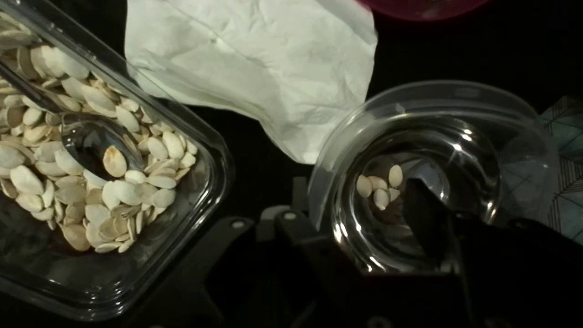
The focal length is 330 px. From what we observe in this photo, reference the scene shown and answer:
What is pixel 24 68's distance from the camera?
177 mm

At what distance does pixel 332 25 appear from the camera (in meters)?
0.234

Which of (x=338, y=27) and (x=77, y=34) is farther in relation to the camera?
(x=338, y=27)

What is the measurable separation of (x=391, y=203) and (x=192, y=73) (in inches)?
7.29

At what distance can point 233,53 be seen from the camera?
0.747 feet

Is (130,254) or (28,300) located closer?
(28,300)

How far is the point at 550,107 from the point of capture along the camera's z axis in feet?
0.976

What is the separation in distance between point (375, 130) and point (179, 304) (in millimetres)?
138

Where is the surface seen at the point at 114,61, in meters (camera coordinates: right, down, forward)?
(-0.087, -0.051, 0.162)

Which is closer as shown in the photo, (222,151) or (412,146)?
(222,151)

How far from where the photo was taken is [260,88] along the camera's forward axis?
0.773 feet

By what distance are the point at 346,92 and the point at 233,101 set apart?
87 millimetres

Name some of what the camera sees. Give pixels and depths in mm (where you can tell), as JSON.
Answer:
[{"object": "silver bowl", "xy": [476, 152]}, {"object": "metal spoon", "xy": [84, 136], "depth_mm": 202}]

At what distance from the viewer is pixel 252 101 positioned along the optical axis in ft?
0.768

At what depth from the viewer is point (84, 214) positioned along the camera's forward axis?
0.221 meters

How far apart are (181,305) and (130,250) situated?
173 millimetres

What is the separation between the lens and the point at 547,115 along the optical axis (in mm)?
299

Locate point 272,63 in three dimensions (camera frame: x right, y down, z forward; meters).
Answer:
(-0.015, -0.071, 0.233)
